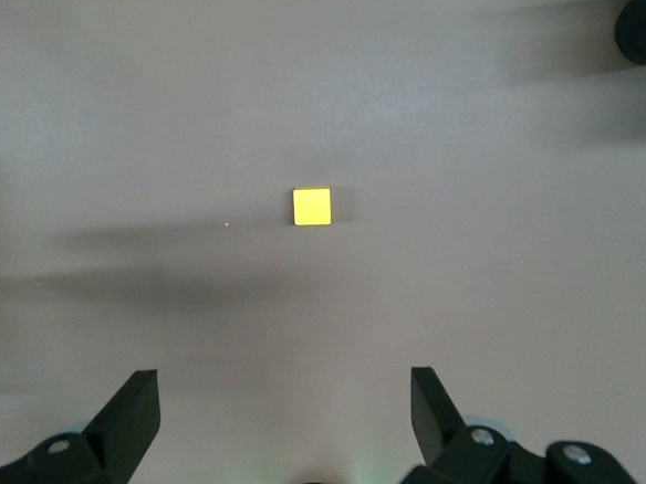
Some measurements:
Is the yellow block beyond where the jaws end up after a 900 millimetres advance along their pointing direction? Return a boolean.
Answer:
False
Aligning with the yellow block. Lateral correction? Vertical correction? Reply in plain English.
Answer:
The offset is 13 millimetres to the right and 36 millimetres up.
